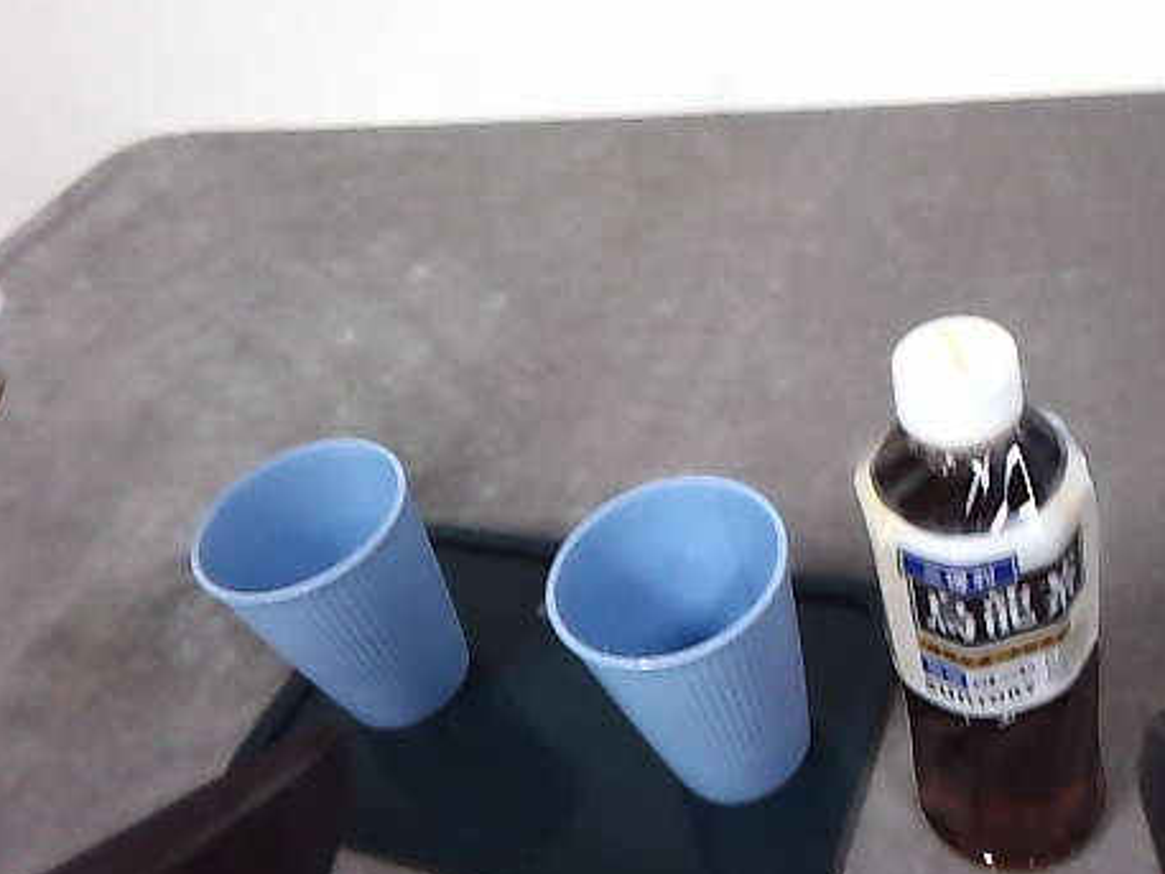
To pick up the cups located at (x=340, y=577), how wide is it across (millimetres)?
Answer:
79 millimeters
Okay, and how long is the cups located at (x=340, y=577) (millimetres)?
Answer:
121 millimeters
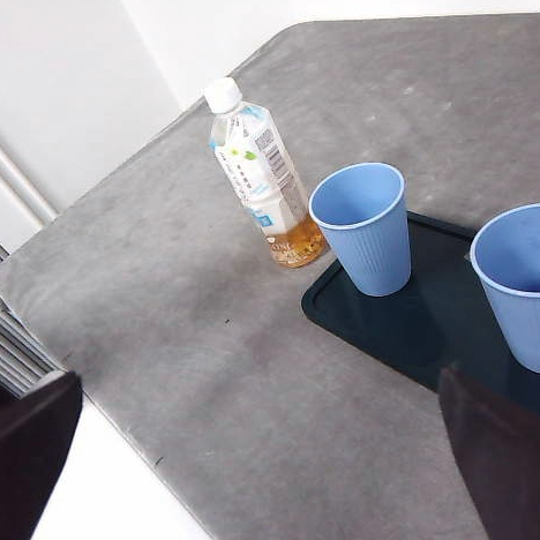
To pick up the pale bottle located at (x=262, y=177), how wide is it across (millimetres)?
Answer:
63 millimeters
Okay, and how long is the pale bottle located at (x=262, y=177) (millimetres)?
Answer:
211 millimeters
